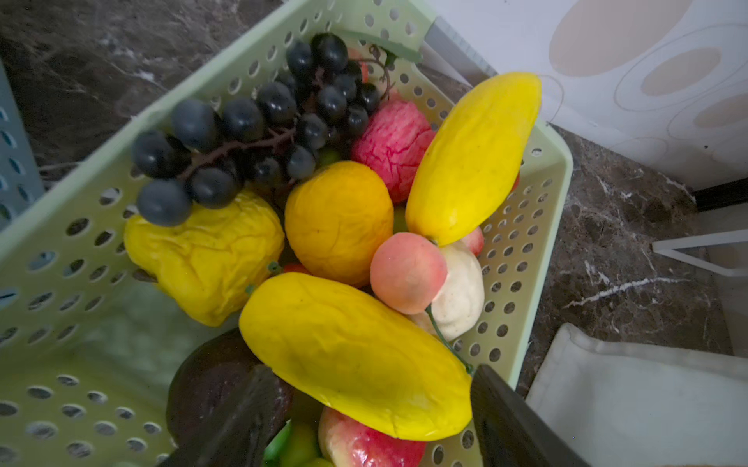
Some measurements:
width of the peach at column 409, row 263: 36mm
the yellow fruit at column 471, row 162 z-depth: 139mm
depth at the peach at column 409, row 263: 126mm
